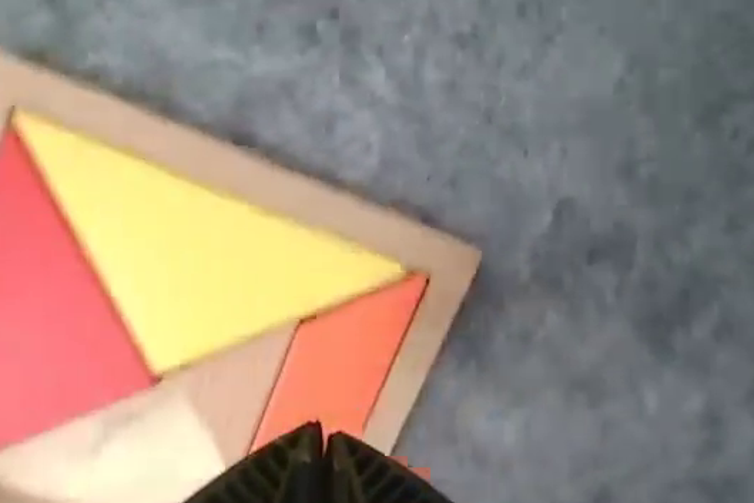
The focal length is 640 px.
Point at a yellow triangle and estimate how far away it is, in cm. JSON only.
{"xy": [201, 271], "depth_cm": 15.3}
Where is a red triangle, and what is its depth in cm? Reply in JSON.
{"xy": [43, 352], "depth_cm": 15.7}
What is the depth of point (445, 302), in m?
0.159
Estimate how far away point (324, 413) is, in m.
0.164
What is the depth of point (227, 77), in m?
0.151
